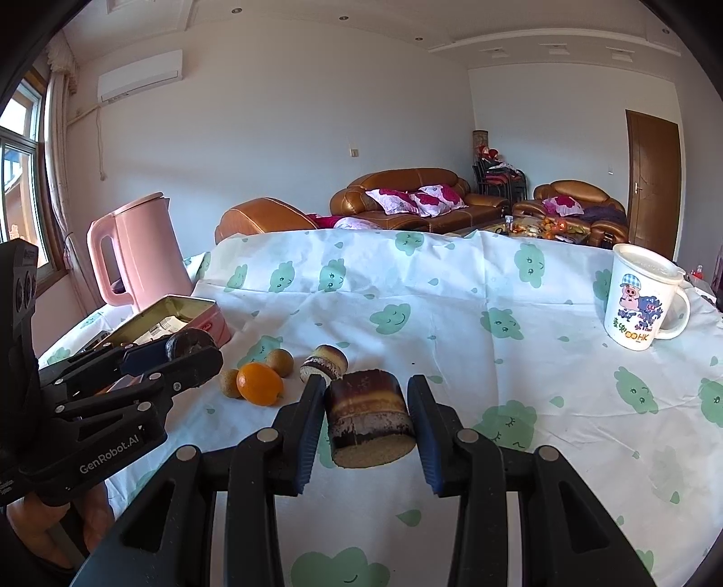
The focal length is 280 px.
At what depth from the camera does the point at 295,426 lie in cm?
8.2

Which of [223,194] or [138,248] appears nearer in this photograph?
[138,248]

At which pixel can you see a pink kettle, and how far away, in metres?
(145,253), 0.361 metres

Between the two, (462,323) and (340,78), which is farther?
(340,78)

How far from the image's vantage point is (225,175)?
200.9 centimetres

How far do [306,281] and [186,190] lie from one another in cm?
224.6

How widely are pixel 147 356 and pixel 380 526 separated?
0.18m

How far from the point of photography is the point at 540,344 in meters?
0.24

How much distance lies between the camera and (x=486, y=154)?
11.011ft

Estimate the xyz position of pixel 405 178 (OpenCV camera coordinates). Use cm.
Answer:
(45.1, -149.8, 285.2)

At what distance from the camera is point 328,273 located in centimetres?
41.1

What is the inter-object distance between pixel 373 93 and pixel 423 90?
36.05 inches

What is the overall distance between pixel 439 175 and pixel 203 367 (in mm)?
3631

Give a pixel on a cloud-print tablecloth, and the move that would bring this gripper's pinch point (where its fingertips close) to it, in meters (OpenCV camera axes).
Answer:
(451, 289), offset (0.112, -0.064, 0.222)

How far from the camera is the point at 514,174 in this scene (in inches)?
126.15

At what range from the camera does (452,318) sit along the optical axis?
297 millimetres

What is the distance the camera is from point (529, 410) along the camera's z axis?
171 millimetres

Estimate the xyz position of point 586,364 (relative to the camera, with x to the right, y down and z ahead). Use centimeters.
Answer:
(21.1, 5.1, 19.9)

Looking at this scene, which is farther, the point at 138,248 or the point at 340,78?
the point at 340,78
